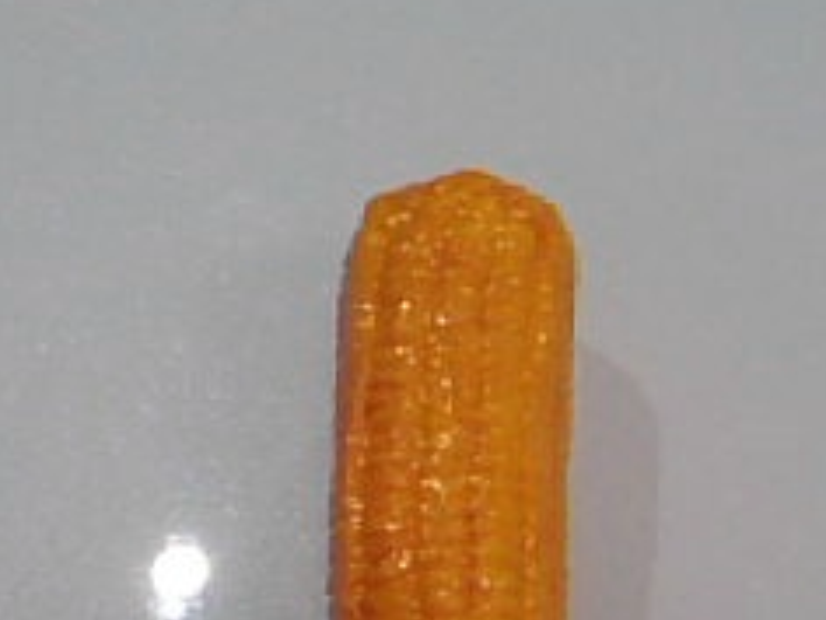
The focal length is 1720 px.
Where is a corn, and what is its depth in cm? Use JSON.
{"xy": [460, 267], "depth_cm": 32.1}
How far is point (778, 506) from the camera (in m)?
0.334
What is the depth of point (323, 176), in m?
0.397
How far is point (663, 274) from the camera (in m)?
0.370
